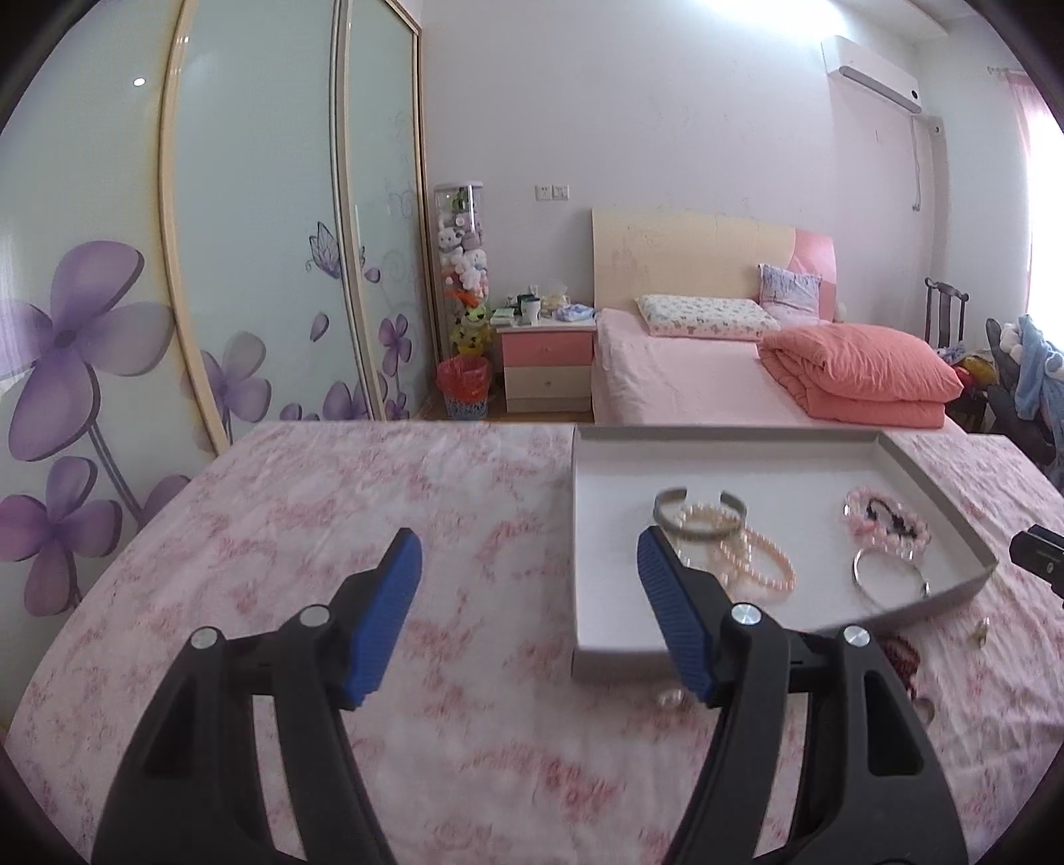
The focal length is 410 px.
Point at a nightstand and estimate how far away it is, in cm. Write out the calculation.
Position in the image: (548, 355)
Opposite edges: (546, 319), (548, 411)
Apparent size = √((548 − 546)² + (411 − 319)²) = 92 px
Real size ≈ 45.9 cm
Distance = focal length × real size ÷ apparent size = 410 × 45.9 ÷ 92 = 204.6 cm
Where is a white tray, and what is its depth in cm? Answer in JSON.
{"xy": [792, 478], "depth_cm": 30.3}
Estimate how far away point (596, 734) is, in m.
0.148
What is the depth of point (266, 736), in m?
0.131
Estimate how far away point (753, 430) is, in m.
0.324
